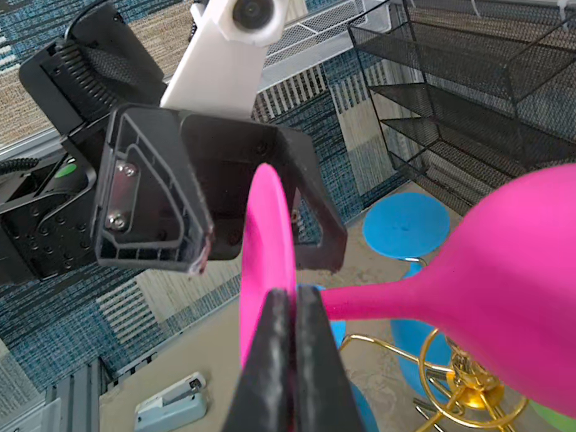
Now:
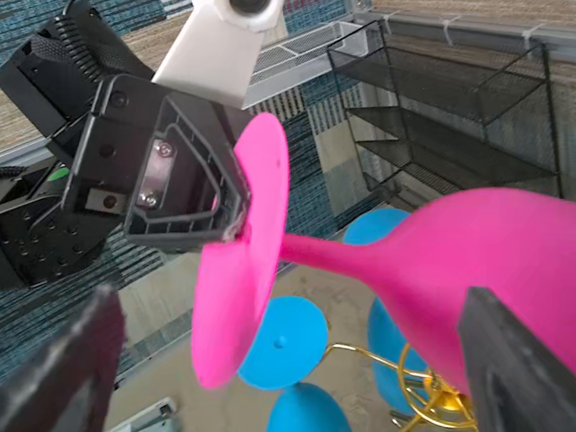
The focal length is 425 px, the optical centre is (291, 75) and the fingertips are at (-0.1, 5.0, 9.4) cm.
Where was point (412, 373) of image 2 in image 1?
[433, 366]
